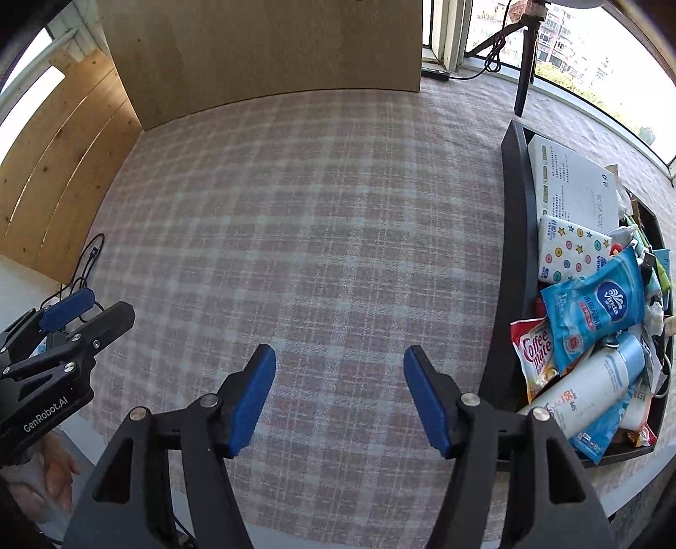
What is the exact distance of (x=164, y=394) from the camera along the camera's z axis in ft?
0.709

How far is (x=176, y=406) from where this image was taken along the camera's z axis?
8.36 inches

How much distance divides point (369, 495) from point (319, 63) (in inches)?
21.93

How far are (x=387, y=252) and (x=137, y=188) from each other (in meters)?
0.413

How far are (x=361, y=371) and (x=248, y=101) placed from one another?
460 mm

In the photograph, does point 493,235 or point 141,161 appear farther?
point 141,161

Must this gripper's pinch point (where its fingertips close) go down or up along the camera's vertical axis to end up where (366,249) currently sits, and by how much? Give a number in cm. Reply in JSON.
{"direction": "up", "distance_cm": 6.9}

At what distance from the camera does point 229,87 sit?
333 millimetres

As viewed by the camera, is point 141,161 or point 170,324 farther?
point 141,161

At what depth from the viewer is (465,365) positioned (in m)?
0.215

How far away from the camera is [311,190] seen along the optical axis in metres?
0.288

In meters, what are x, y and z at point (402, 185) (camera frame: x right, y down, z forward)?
(0.076, -0.113, 0.284)

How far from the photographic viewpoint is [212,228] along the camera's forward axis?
0.277 metres

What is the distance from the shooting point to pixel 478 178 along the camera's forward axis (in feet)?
0.911

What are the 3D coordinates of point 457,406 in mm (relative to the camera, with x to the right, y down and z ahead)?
(38, 40, 70)

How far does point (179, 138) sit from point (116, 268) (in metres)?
0.254

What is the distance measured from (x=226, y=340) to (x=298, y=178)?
20.3cm

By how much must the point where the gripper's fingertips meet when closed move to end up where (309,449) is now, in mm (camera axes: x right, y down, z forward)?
(-26, 114, 69)

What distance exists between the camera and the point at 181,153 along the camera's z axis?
33.4cm

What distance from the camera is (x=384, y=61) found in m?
0.296

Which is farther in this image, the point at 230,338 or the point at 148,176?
the point at 148,176

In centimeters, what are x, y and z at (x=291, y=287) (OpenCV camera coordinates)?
(-4.5, 0.5, 25.0)

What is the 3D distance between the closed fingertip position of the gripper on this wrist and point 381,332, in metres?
0.109

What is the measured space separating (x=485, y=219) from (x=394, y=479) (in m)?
0.290

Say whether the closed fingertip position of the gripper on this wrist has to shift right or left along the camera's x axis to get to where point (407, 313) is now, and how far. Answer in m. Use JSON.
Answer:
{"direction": "right", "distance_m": 0.064}
